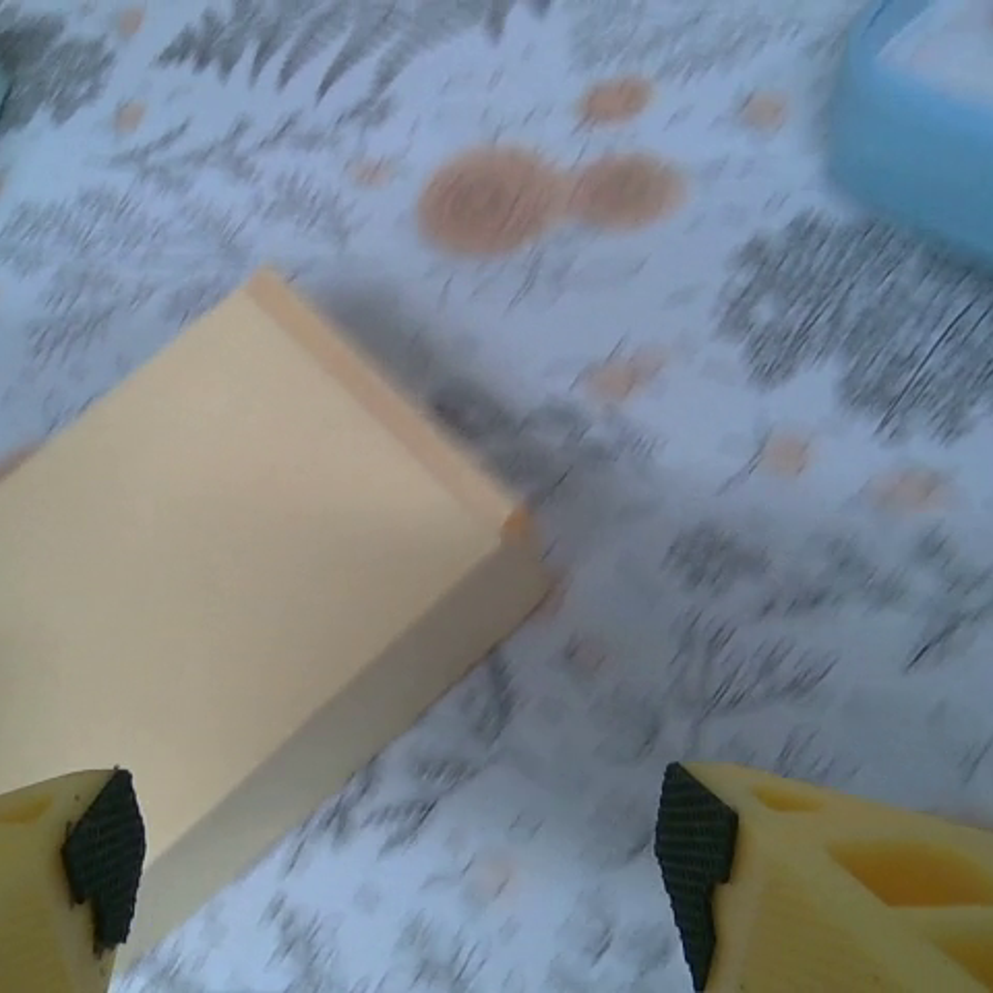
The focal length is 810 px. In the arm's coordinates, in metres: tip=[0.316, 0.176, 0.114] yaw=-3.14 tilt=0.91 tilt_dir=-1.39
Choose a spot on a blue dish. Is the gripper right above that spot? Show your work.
Blue dish: pixel (952, 166)
Going straight down, the gripper lands at: (499, 842)
Error right in the picture ≈ 0.122 m
Error up in the picture ≈ 0.144 m
Picture right, in the arm's axes = (cos(yaw), sin(yaw)) = (cos(-3.14), sin(-3.14)) = (-1.000, -0.002)
Picture up, in the arm's axes = (-sin(yaw), cos(yaw)) = (0.002, -1.000)
Move = error right * picture right + error up * picture up = 0.122 * (-1.000, -0.002) + 0.144 * (0.002, -1.000) = (-0.122, -0.144) m
Goal = tip + move = (0.316, 0.176) + (-0.122, -0.144) = (0.194, 0.032) m
Distance to move = sqrt((-0.122)^2 + (-0.144)^2) = 0.189 m
Lined up (within 0.02 m)? 0.189 >= 0.02, so no
